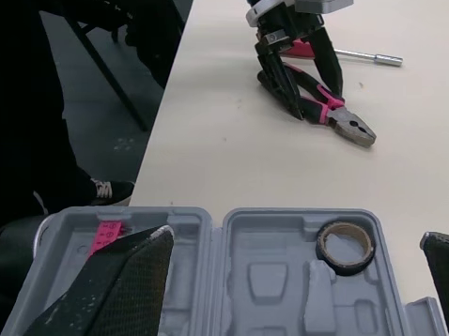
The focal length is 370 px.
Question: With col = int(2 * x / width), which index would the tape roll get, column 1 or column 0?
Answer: column 1

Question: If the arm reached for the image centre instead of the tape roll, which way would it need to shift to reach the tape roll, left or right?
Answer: right

